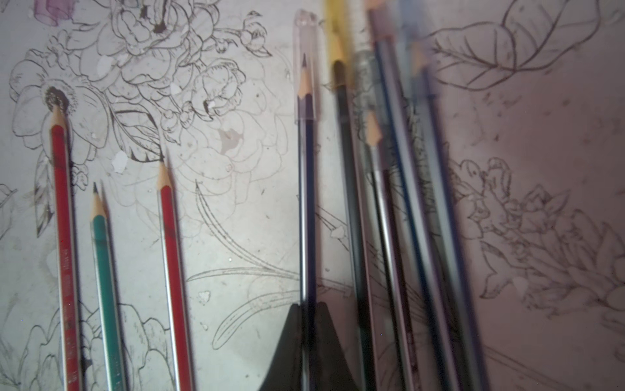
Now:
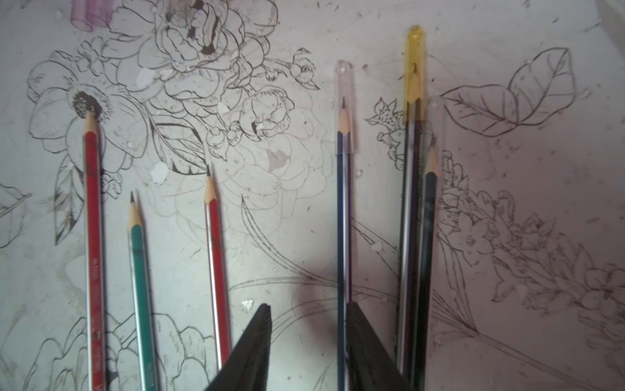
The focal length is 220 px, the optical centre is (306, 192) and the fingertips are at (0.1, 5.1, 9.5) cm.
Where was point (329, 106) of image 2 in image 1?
[283, 74]
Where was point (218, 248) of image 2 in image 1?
[173, 237]
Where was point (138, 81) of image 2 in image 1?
[98, 70]
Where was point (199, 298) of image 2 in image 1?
[159, 289]
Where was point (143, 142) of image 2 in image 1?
[104, 132]
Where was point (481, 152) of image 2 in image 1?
[465, 111]
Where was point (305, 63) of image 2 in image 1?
[256, 28]
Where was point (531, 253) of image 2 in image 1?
[534, 237]
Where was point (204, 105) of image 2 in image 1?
[157, 87]
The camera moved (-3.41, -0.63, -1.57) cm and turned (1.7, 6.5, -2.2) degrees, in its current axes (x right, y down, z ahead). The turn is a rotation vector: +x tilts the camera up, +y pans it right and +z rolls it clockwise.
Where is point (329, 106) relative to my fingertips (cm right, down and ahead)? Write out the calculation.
Match in image 1: (283, 74)
Lens distortion: small
With the camera's turn undone = (283, 74) rotated by (-1.7, -6.5, 2.2) degrees = (262, 79)
Parallax in x = 262 - 329 = -67 px
Pixels from centre = 262 - 306 = -44 px
Depth = (focal length * move right - pixels from centre * move ahead) / parallax = (220 * (-3.41) - (-44) * (-1.57)) / (-67) = (-750.2 - 69.08) / (-67) = -819.28 / (-67) = 12.2 cm
Right of the camera ~ 1.3 cm
Down from the camera ~ -4.4 cm
Offset = (right, down, depth) - fingertips = (1.3, -4.4, 12.2) - (0.1, 5.1, 9.5) = (1.2, -9.5, 2.7) cm
Between the fingers? no
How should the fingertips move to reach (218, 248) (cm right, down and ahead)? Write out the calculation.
Match in image 1: (173, 237)
Lens distortion: small
With the camera's turn undone = (173, 237) rotated by (-1.7, -6.5, 2.2) degrees = (133, 242)
Parallax in x = 133 - 218 = -85 px
Pixels from centre = 133 - 306 = -173 px
Depth = (focal length * move right - pixels from centre * move ahead) / parallax = (220 * (-3.41) - (-173) * (-1.57)) / (-85) = (-750.2 - 271.61) / (-85) = -1021.81 / (-85) = 12.0 cm
Right of the camera ~ -4.8 cm
Down from the camera ~ 2.9 cm
Offset = (right, down, depth) - fingertips = (-4.8, 2.9, 12.0) - (0.1, 5.1, 9.5) = (-4.9, -2.2, 2.5) cm
Between the fingers? no
